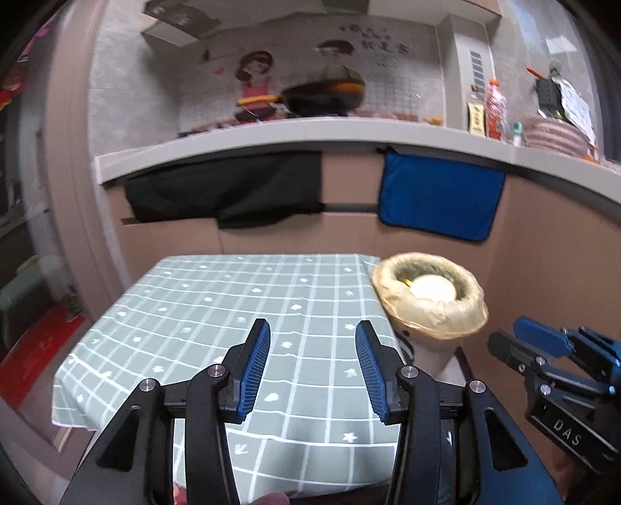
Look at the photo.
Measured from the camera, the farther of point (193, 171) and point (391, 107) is point (391, 107).
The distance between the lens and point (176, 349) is 33 cm.
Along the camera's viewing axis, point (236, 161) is 55 cm out.
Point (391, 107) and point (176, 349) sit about 119 cm from each other.
